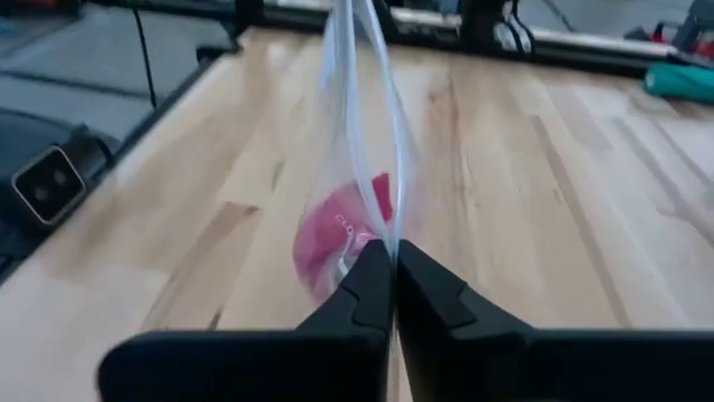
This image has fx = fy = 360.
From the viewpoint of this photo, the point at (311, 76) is 0.469 m away.
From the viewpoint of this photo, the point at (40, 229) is 0.247 m away.
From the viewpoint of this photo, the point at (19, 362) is 0.196 m away.
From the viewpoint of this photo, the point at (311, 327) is 0.058 m away.
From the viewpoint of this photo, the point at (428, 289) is 0.073 m away.
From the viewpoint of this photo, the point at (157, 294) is 0.231 m away.
